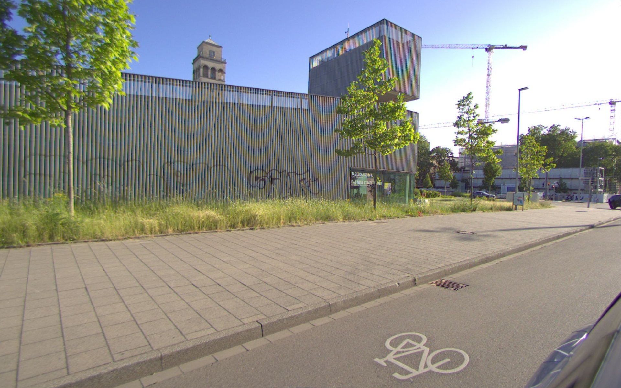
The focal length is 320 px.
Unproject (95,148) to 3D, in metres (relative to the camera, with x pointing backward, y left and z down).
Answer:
(-13.61, 8.94, -1.70)

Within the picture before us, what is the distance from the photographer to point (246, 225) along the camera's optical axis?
953 centimetres

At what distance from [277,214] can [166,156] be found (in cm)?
788

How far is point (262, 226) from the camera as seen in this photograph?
964 centimetres

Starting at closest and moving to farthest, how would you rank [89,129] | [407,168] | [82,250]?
[82,250] → [89,129] → [407,168]

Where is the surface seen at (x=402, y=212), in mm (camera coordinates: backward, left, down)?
(-15322, -4574, 1037)

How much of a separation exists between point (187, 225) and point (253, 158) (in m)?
9.74

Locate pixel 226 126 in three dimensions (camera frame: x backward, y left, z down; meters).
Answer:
(-16.92, 4.22, -3.21)

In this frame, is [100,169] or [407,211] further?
[407,211]

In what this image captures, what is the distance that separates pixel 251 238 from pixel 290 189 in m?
11.5

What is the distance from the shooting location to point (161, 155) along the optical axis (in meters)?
15.1

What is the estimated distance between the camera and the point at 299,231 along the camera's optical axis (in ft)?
30.0

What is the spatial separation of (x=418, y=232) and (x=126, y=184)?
488 inches

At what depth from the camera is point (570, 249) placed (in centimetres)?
875

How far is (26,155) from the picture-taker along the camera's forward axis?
1231cm

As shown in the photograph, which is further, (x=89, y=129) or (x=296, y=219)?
(x=89, y=129)

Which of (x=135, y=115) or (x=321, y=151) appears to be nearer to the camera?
(x=135, y=115)

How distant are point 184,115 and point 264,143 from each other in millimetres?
4520

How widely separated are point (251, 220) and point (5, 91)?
10773 mm

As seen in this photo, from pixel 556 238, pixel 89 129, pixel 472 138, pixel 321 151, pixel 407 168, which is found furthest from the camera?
pixel 407 168

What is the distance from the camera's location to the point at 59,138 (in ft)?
42.4

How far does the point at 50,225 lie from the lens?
6787 mm

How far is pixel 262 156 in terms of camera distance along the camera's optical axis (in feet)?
59.8
